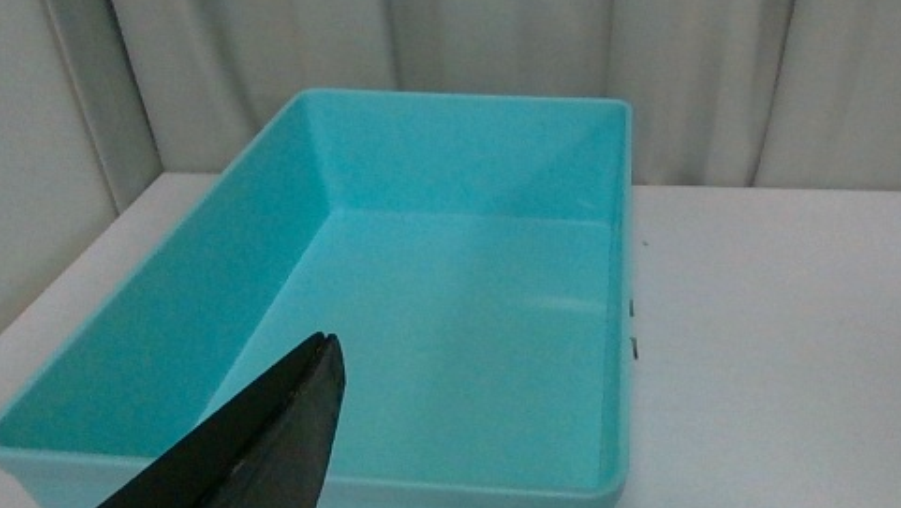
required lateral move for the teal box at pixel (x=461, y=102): left
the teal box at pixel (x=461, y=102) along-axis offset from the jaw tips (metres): 0.404
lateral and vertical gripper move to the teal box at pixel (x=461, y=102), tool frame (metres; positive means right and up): (-0.079, -0.144)
